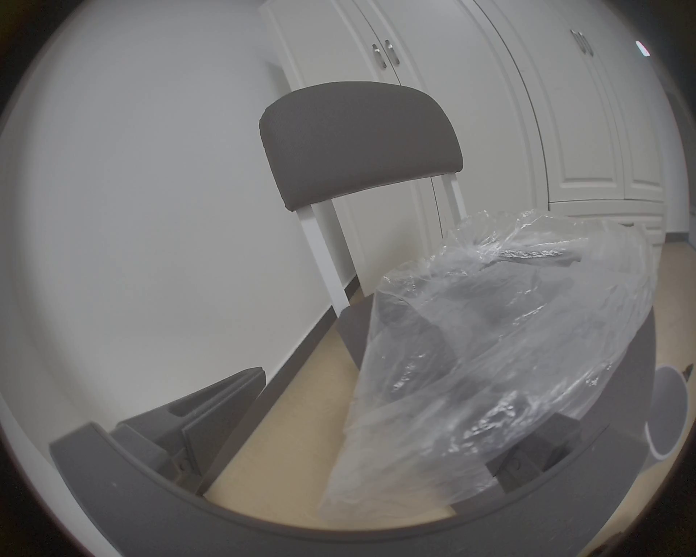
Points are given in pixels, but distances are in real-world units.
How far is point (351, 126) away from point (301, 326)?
78.1 centimetres

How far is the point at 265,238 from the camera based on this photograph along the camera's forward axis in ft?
2.362

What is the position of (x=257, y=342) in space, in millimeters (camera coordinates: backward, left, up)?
(-642, 338, -233)

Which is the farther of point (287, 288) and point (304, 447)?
point (287, 288)

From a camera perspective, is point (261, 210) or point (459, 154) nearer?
point (459, 154)

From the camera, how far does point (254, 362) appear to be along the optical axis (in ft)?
2.017

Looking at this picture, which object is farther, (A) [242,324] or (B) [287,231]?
(B) [287,231]

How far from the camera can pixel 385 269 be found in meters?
0.803

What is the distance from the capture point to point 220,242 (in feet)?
1.827

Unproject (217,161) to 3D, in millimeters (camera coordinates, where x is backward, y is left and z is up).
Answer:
(-524, 469, 426)

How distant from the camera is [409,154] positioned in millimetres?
283

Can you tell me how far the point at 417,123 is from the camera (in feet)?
0.908

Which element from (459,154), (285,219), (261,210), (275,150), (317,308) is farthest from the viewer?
(317,308)

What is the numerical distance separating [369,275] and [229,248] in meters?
0.587

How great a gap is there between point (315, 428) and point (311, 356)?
0.366 metres

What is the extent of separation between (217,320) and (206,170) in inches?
20.15

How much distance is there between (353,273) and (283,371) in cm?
70.9

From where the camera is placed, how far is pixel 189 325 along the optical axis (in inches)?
17.73

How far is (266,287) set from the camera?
70.8cm

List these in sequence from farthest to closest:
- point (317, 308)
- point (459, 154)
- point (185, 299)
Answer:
1. point (317, 308)
2. point (185, 299)
3. point (459, 154)

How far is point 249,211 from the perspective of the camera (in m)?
0.661

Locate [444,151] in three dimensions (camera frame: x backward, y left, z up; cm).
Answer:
(-30.9, -19.7, 26.0)

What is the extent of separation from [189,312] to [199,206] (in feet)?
1.114
